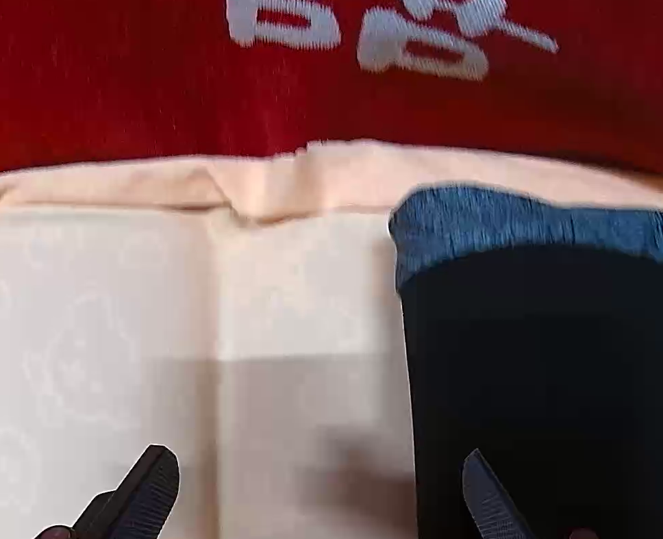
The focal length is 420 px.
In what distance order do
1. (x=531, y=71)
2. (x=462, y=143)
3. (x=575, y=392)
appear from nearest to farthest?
(x=575, y=392)
(x=531, y=71)
(x=462, y=143)

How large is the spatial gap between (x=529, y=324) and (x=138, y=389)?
207 millimetres

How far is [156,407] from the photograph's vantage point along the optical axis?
0.218 m

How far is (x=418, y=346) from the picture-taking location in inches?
6.68

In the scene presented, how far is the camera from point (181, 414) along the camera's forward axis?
221mm

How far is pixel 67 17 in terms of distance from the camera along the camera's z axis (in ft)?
0.517

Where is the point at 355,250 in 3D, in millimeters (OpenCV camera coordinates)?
(14, -12, 255)

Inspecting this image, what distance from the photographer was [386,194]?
0.259m

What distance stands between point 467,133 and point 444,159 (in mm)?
24

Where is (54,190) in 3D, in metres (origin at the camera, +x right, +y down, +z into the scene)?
(-0.189, -0.062, 0.244)

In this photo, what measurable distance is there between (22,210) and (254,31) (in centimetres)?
20.5

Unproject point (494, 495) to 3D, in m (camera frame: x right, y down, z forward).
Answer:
(0.040, 0.052, 0.085)

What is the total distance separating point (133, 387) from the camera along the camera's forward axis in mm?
220

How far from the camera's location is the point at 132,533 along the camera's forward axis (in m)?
0.072

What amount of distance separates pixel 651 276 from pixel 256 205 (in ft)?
0.738

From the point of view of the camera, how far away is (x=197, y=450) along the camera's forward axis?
0.215 meters

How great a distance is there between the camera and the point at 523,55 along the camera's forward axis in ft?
0.610

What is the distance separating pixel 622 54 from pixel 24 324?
0.392 m

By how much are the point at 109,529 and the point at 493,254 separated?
0.530 ft

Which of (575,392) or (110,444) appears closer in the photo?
(575,392)

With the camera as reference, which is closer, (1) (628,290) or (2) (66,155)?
(1) (628,290)

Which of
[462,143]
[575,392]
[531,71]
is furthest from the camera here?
[462,143]

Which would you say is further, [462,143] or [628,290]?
[462,143]
